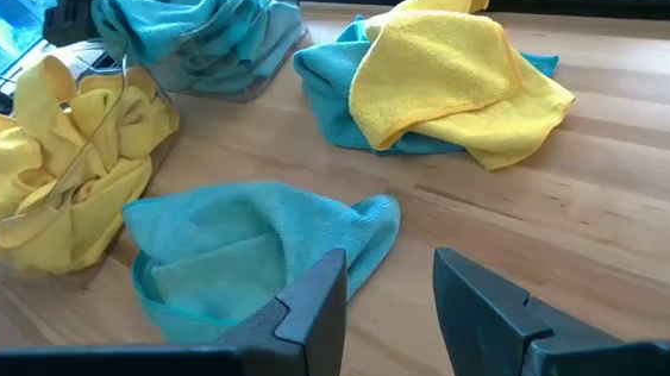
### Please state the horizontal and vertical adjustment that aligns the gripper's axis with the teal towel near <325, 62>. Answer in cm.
left: 4.2, up: 4.8

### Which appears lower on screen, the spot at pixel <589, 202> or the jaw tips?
the jaw tips

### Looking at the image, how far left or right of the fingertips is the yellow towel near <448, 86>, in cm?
right: 6.2

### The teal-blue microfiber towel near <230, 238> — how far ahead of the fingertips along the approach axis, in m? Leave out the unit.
0.200

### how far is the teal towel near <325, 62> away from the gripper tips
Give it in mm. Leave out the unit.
289

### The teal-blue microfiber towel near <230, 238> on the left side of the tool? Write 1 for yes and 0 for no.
1

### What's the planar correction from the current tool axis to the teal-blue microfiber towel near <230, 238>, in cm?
left: 12.1, down: 9.3

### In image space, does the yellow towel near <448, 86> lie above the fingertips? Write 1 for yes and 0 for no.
1

